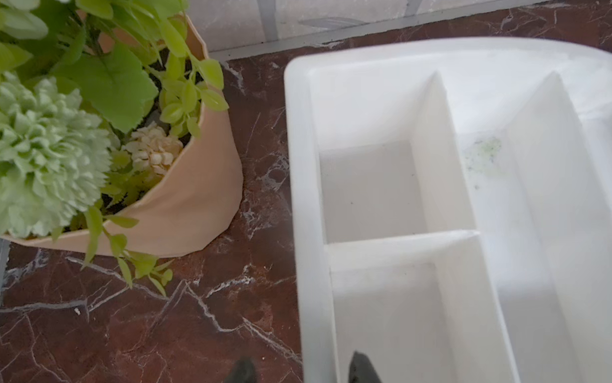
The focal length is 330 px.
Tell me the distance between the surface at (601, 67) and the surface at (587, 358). ~11.5cm
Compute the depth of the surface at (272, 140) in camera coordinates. ~42.2cm
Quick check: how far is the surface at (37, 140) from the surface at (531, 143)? ~21.1cm
